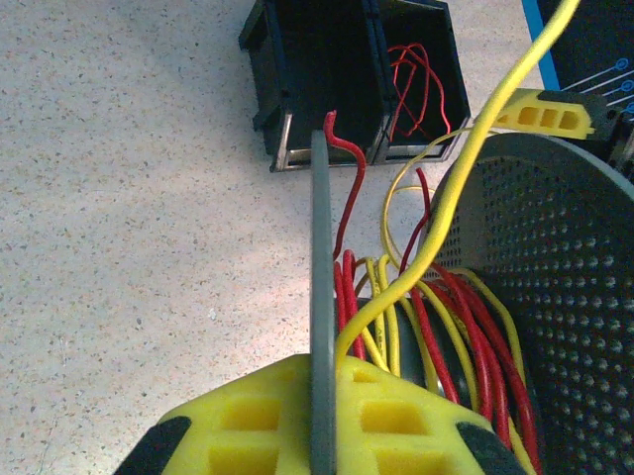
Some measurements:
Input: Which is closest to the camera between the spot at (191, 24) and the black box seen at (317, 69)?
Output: The closer one is the spot at (191, 24).
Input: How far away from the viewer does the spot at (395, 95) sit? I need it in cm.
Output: 39.4cm.
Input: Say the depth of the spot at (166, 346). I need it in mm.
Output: Approximately 342mm.
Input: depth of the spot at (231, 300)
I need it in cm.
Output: I'd estimate 37.3cm.
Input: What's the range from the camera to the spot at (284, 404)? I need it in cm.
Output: Close to 6.9cm.
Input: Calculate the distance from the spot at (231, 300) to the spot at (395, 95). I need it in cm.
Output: roughly 26.4cm
